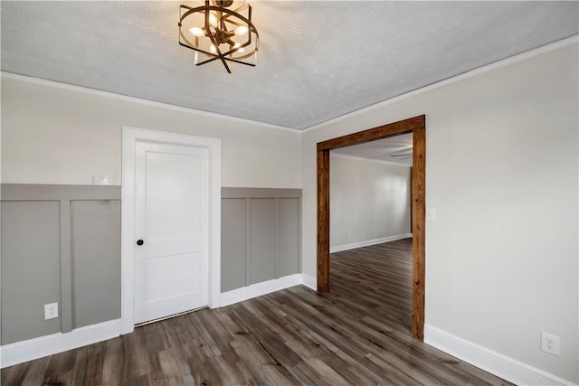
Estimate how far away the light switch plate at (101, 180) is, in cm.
249.0
